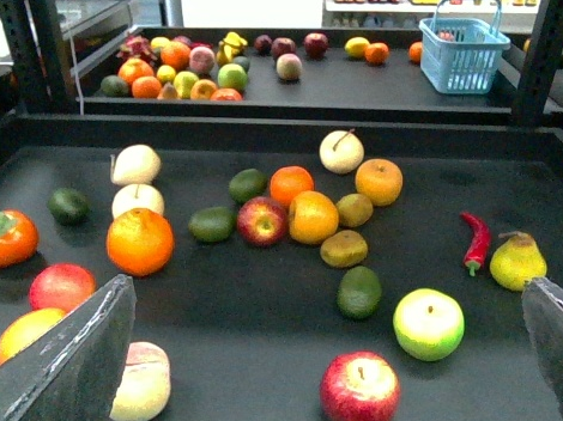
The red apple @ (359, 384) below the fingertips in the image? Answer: yes
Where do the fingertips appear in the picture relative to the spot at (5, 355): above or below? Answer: above
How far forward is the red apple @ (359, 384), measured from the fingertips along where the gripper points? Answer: roughly 24.8cm
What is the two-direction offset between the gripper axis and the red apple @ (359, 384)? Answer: right 6.7cm, down 35.3cm
